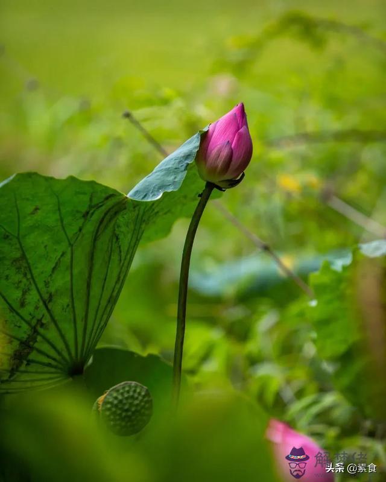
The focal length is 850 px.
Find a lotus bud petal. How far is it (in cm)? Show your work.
Pixel: (225, 149)
Edges: (214, 183), (240, 103)
Span in the image = sqrt((240 - 214)^2 + (183 - 103)^2) = 84 px
Real span ≈ 10.4 cm
Distance = focal length * real span / span in the image = 850 * 10.4 / 84 = 105.2 cm
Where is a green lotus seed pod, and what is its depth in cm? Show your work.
Pixel: (125, 408)
Edges: (93, 413), (152, 400)
Span in the image = sqrt((152 - 93)^2 + (413 - 400)^2) = 60 px
Real span ≈ 7.2 cm
Distance = focal length * real span / span in the image = 850 * 7.2 / 60 = 102.0 cm
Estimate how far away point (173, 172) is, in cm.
106.3
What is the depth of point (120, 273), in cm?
113.9
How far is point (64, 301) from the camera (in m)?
1.095
